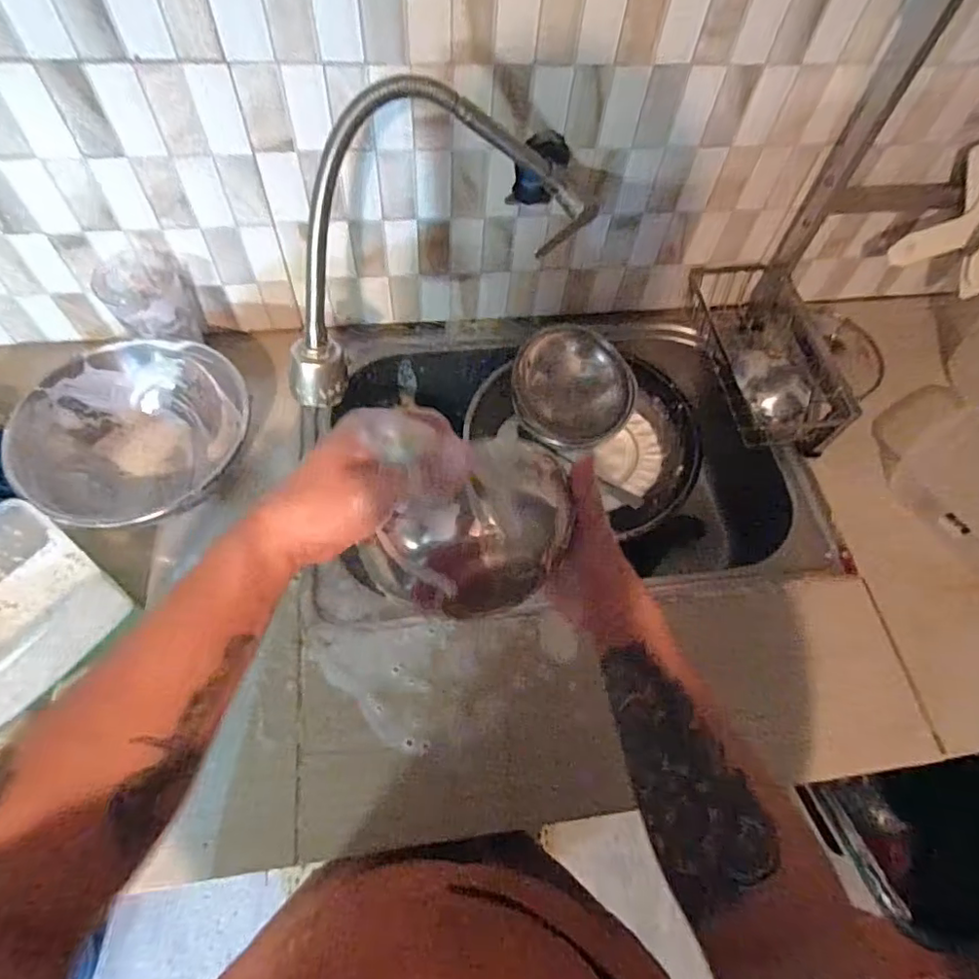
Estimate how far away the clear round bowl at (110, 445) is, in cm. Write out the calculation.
Opposite edges: (4, 431), (247, 431)
Actual size ≈ 25.9 cm
Apparent size = 247 − 4 = 243 px
Focal length ≈ 570 px
Depth = focal length × actual size ÷ apparent size = 570 × 25.9 ÷ 243 = 60.8 cm
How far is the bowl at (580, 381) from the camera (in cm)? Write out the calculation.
Opposite edges: (572, 325), (572, 454)
Actual size ≈ 15.7 cm
Apparent size = 454 − 325 = 129 px
Depth = focal length × actual size ÷ apparent size = 570 × 15.7 ÷ 129 = 69.4 cm
